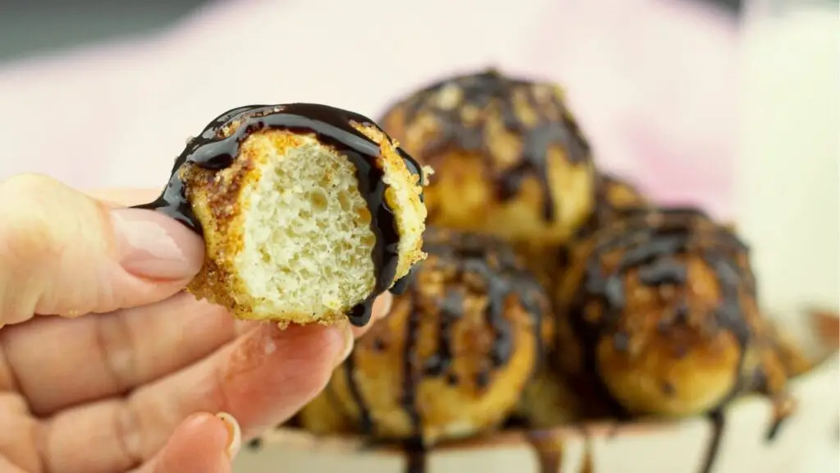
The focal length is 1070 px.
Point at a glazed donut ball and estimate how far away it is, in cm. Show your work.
Location: (299, 212)
Edges: (167, 187), (422, 235)
Size in pixels = √((422 - 167)² + (235 - 187)²) = 259 px
Physical size ≈ 3.6 cm
Distance = focal length × physical size / size in pixels = 1070 × 3.6 / 259 = 14.9 cm
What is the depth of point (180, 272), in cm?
14.9
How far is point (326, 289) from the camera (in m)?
0.152
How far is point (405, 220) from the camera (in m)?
0.149
